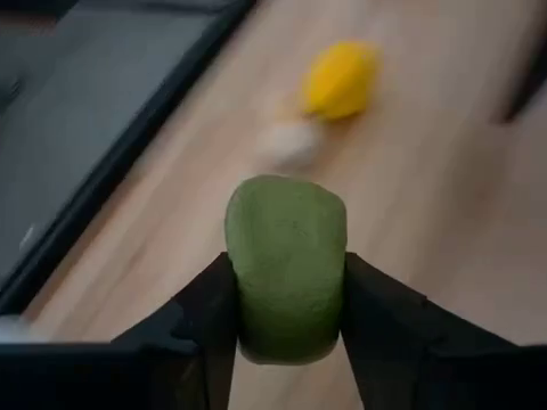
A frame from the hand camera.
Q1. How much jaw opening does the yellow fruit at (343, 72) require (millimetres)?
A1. About 47 millimetres across.

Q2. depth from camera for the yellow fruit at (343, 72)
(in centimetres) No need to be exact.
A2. 25 centimetres, roughly.

